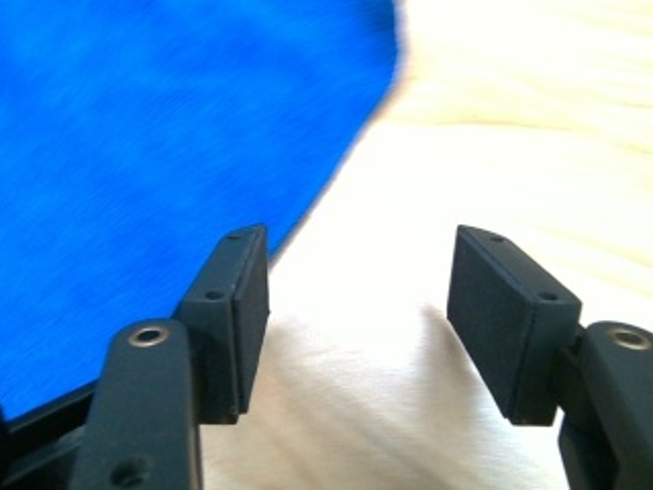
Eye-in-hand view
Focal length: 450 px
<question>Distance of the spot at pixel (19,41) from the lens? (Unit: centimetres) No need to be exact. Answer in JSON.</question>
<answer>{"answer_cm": 19}</answer>
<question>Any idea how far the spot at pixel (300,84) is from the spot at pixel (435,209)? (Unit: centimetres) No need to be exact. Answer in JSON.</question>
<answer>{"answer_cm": 7}</answer>
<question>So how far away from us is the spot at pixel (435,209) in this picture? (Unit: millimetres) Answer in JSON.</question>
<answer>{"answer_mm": 136}</answer>
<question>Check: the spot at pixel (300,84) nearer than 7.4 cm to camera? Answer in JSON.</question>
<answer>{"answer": false}</answer>
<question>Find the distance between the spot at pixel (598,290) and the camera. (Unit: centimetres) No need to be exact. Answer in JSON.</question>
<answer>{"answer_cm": 12}</answer>
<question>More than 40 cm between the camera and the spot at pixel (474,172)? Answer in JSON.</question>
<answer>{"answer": false}</answer>
